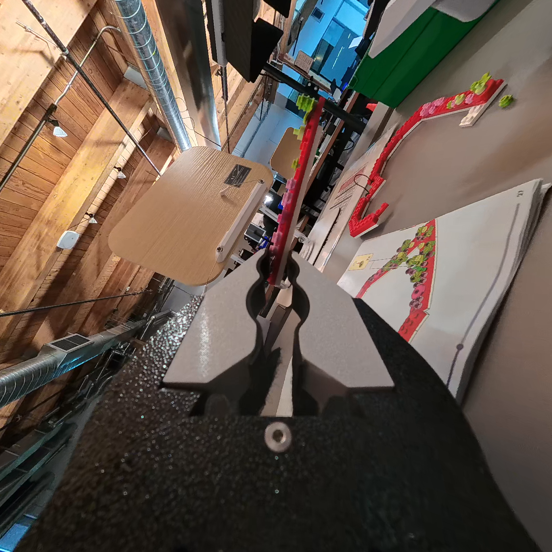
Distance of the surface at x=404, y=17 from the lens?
~15.7 centimeters
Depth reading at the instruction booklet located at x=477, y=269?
~12.7 centimeters
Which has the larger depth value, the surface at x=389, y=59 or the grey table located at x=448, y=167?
The surface at x=389, y=59
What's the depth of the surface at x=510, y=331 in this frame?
~10.1 centimeters
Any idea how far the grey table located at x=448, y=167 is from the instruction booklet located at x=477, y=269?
~12.5 centimeters
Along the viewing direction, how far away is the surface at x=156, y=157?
~428.2 centimeters
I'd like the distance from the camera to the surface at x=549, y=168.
~12.1 centimeters
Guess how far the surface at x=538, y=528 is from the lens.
~7.0 centimeters
